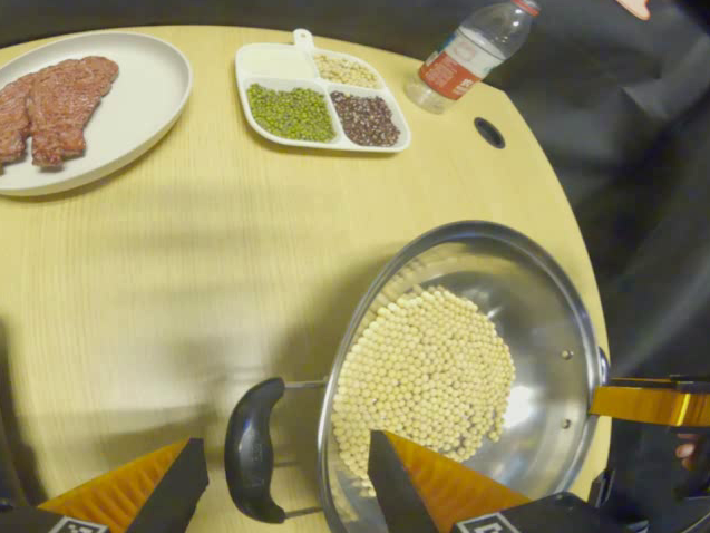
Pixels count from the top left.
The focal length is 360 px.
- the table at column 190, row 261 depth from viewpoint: 8.0 in
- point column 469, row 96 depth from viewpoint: 18.9 in
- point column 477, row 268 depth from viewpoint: 10.8 in
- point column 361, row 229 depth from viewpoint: 10.8 in
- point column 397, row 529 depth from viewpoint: 3.4 in
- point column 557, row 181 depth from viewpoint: 20.1 in
